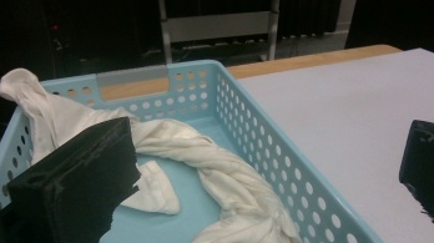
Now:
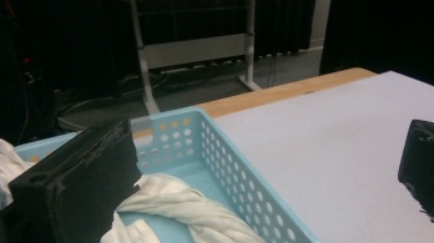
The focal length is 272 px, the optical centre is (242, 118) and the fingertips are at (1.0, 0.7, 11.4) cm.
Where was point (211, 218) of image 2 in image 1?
[220, 162]
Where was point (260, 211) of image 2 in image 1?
[277, 167]
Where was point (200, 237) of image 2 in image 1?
[208, 179]
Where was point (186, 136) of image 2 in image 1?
[202, 89]
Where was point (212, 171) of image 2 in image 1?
[225, 124]
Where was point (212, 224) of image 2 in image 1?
[220, 167]
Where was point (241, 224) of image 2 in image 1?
[248, 169]
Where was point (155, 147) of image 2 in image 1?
[170, 97]
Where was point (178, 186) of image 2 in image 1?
[191, 133]
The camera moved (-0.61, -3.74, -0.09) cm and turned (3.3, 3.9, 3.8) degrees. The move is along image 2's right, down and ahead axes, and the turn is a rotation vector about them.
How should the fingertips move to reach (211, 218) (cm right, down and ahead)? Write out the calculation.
Same point in image 1: (220, 162)
Lens distortion: small
Without the rotation = (220, 162) rotated by (-3.3, -3.9, -3.8) degrees = (204, 181)
Parallax in y = 181 - 218 = -37 px
Pixels from centre = 181 - 118 = 63 px
Depth = (focal length * move down - pixels from centre * move ahead) / parallax = (272 * (-3.74) - 63 * (-0.09)) / (-37) = (-1017.28 - (-5.67)) / (-37) = -1011.61 / (-37) = 27.3 cm
Right of the camera = (x - centre x) * depth / focal length = (211 - 242) * 27.3 / 272 = -3.1 cm
Down from the camera = (y - centre y) * depth / focal length = (218 - 118) * 27.3 / 272 = 10.0 cm
Offset = (right, down, depth) - fingertips = (-3.1, 10.0, 27.3) - (1.0, 0.7, 11.4) = (-4.1, 9.3, 15.9) cm
Between the fingers? no
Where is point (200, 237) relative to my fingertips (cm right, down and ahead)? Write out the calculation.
Same point in image 1: (208, 179)
Lens distortion: small
Without the rotation = (208, 179) rotated by (-3.3, -3.9, -3.8) degrees = (193, 199)
Parallax in y = 199 - 237 = -38 px
Pixels from centre = 199 - 118 = 81 px
Depth = (focal length * move down - pixels from centre * move ahead) / parallax = (272 * (-3.74) - 81 * (-0.09)) / (-38) = (-1017.28 - (-7.29)) / (-38) = -1009.99 / (-38) = 26.6 cm
Right of the camera = (x - centre x) * depth / focal length = (200 - 242) * 26.6 / 272 = -4.1 cm
Down from the camera = (y - centre y) * depth / focal length = (237 - 118) * 26.6 / 272 = 11.6 cm
Offset = (right, down, depth) - fingertips = (-4.1, 11.6, 26.6) - (1.0, 0.7, 11.4) = (-5.1, 10.9, 15.2) cm
Between the fingers? no
